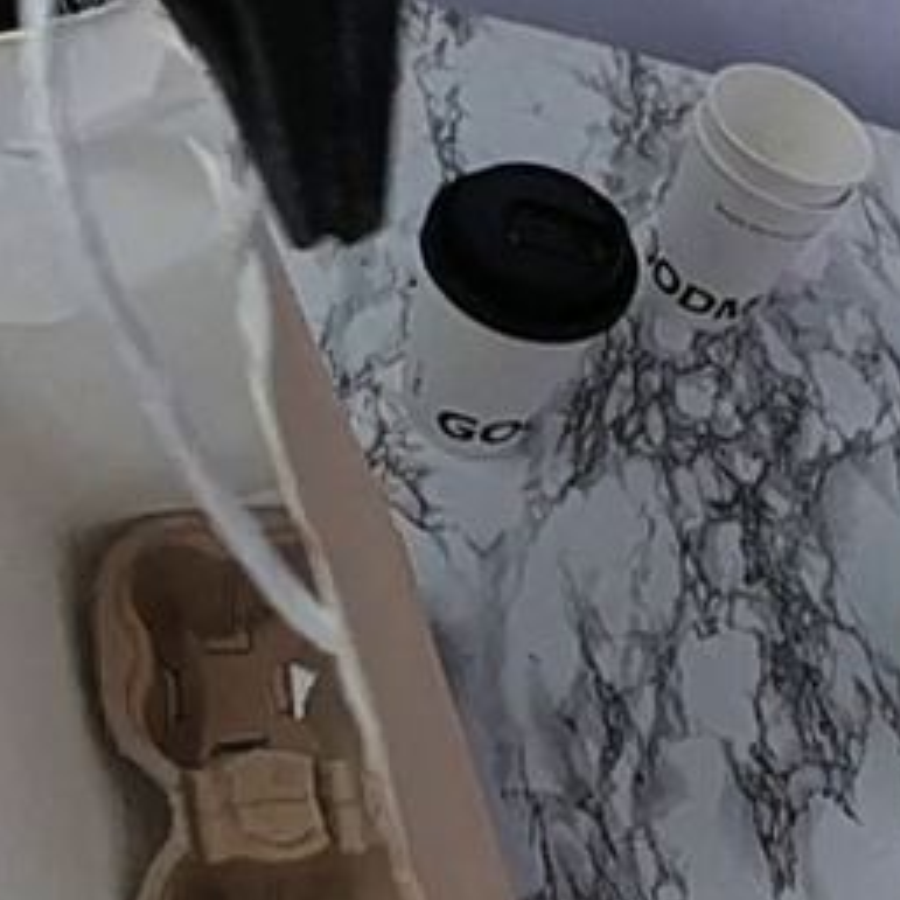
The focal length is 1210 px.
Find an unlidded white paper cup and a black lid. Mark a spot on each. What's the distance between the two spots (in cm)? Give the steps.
Unlidded white paper cup: at (772, 162), depth ≈ 53.2 cm
Black lid: at (530, 257), depth ≈ 46.0 cm
Difference in the image plane ≈ 12.4 cm
Depth difference = 53.2 − 46.0 = 7.2 cm
Distance = √(difference in the image plane² + depth difference²) = √(12.4² + 7.2²) = 14.3 cm
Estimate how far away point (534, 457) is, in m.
0.560
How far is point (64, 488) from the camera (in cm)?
36.9
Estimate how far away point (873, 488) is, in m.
0.625
